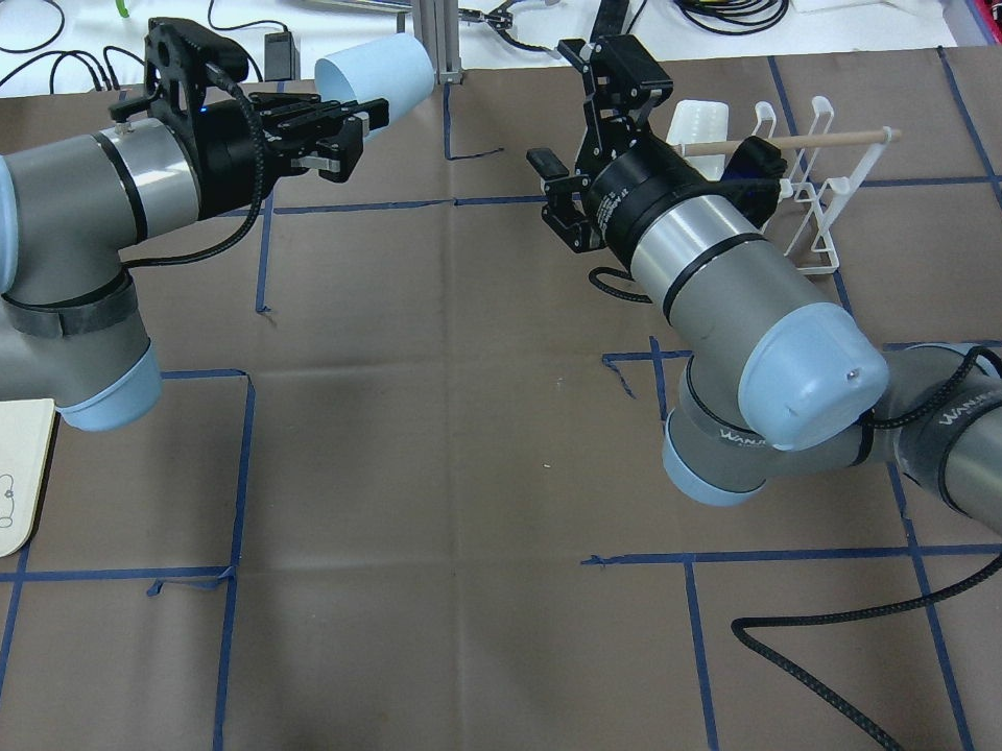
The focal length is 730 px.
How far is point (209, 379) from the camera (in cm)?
90.0
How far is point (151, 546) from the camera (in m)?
0.810
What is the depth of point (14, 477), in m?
0.854
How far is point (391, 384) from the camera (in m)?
0.875
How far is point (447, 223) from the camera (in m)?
0.971
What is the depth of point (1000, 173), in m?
0.951
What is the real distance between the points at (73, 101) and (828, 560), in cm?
118.7
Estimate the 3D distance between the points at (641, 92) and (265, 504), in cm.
58.6
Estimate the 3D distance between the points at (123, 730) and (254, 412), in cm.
35.6
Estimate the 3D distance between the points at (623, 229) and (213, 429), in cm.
57.5
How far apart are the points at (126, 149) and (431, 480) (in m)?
0.488
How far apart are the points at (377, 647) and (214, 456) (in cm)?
29.0
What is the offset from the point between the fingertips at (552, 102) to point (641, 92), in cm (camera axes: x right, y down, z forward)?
4.0, 3.4, -10.9
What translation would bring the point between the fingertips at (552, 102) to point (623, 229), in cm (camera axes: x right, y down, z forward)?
2.9, 12.2, -10.5
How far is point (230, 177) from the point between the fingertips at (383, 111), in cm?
16.6
